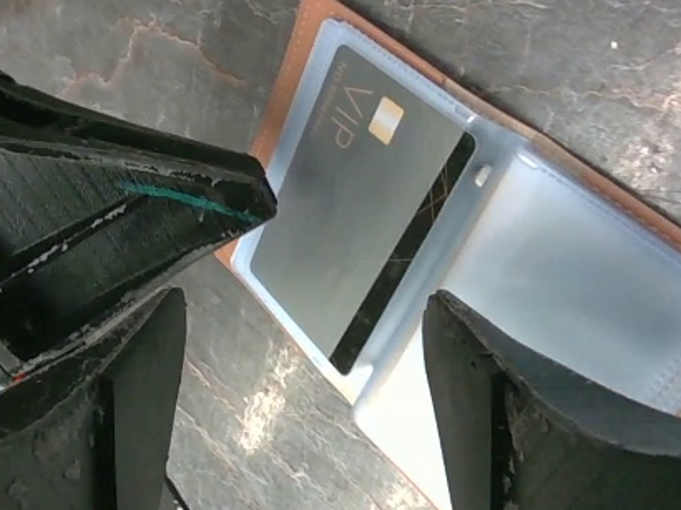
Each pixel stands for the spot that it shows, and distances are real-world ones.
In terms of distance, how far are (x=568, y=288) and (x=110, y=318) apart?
11.6 cm

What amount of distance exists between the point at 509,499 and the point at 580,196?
0.264 feet

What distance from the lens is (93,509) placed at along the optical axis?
0.282 ft

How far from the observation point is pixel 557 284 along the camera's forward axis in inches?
6.01

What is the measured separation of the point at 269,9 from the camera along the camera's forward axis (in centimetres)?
21.9

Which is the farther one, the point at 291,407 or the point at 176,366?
the point at 291,407

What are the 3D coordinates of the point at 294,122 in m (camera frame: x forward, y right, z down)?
(0.204, -0.015, -0.042)

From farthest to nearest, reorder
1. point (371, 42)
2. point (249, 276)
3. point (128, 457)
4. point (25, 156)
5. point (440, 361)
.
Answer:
point (249, 276)
point (371, 42)
point (25, 156)
point (440, 361)
point (128, 457)

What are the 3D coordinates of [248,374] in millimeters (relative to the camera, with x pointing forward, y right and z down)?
(253, -36, 46)

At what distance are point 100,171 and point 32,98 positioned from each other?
35mm

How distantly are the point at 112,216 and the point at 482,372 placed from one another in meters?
0.111

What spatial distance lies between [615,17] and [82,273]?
14.6 cm

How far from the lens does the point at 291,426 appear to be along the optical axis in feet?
0.787

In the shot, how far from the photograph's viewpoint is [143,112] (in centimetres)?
28.2

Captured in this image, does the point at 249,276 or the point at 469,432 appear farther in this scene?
the point at 249,276

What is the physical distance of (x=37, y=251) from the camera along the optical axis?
0.169 meters

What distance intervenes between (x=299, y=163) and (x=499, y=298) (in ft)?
0.255

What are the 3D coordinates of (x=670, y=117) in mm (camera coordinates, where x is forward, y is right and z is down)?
(140, 70, -29)

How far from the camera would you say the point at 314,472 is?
23.4cm

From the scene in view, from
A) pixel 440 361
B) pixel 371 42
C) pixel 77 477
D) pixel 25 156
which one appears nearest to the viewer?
pixel 77 477

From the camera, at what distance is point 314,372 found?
22.7cm

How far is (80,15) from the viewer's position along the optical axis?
31.2 cm

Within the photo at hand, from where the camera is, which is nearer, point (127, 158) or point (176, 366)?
point (176, 366)
